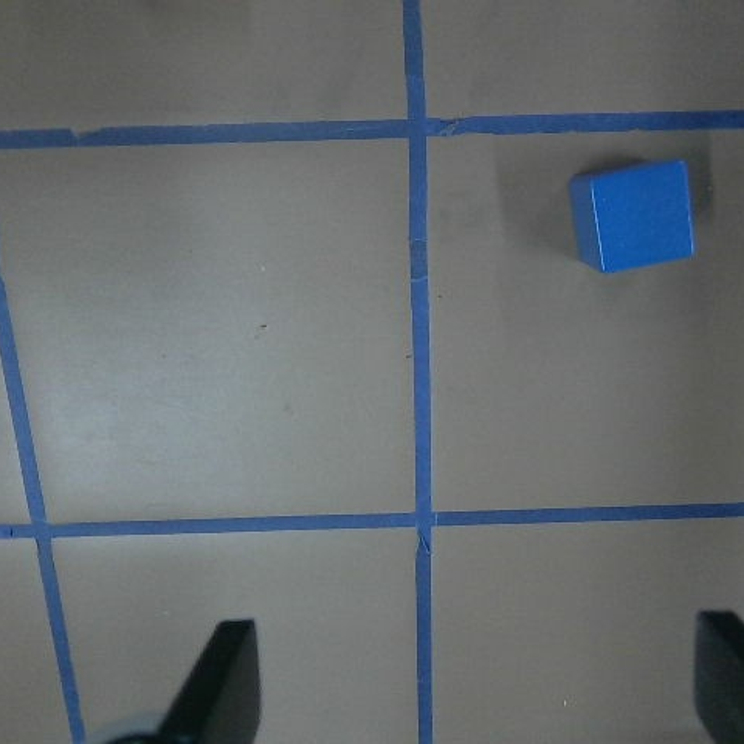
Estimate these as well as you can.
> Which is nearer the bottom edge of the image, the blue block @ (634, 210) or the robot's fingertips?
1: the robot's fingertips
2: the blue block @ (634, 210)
1
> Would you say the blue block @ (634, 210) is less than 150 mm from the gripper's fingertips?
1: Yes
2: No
2
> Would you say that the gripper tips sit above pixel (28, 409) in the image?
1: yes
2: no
2
